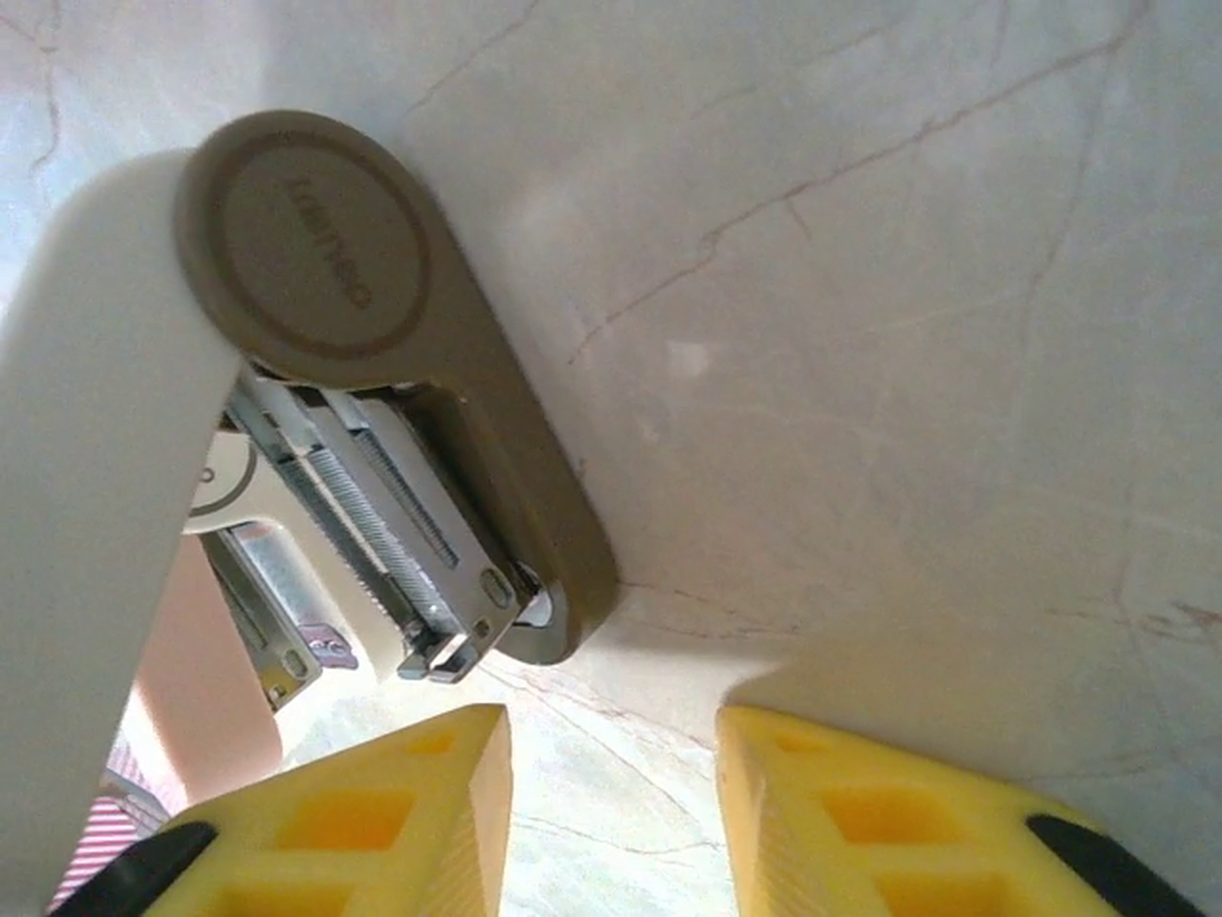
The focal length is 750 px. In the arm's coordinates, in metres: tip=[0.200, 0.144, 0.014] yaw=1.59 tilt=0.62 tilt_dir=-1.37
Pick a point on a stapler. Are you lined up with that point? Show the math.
Stapler: at (256, 304)
Going straight down, the gripper lands at: (650, 699)
Offset right in the image: about -0.026 m
Offset up in the image: about 0.058 m
Image right, in the arm's axes = (cos(yaw), sin(yaw)) = (cos(1.59), sin(1.59)) = (-0.019, 1.000)
Image up, in the arm's axes = (-sin(yaw), cos(yaw)) = (-1.000, -0.019)
Move = offset right * image right + offset up * image up = -0.026 * (-0.019, 1.000) + 0.058 * (-1.000, -0.019) = (-0.058, -0.027) m
Target = tip + move = (0.200, 0.144) + (-0.058, -0.027) = (0.142, 0.117) m
Distance to move = sqrt((-0.058)^2 + (-0.027)^2) = 0.064 m
Lined up (within 0.02 m)? 0.064 >= 0.02, so no
